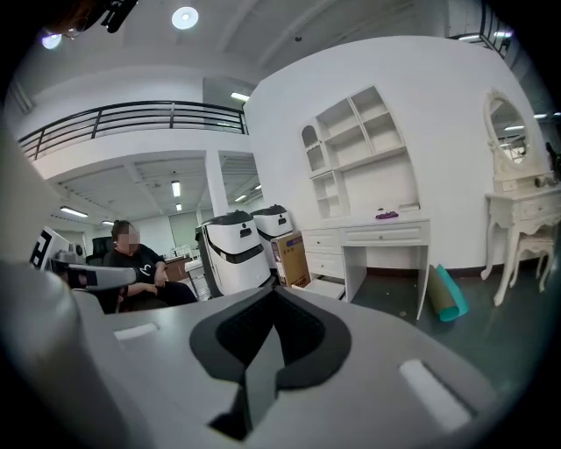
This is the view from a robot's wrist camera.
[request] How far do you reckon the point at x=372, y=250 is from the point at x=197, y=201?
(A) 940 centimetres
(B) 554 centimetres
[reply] (B) 554 centimetres
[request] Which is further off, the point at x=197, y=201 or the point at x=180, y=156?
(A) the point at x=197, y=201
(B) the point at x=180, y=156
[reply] (A) the point at x=197, y=201
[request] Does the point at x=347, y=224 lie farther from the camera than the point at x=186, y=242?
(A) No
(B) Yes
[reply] (A) No
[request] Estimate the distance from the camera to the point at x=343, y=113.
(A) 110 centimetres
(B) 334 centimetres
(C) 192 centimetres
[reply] (A) 110 centimetres
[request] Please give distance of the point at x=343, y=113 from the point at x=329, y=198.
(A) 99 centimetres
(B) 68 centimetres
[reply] (A) 99 centimetres
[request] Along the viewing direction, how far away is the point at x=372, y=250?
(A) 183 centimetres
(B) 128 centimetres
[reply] (B) 128 centimetres
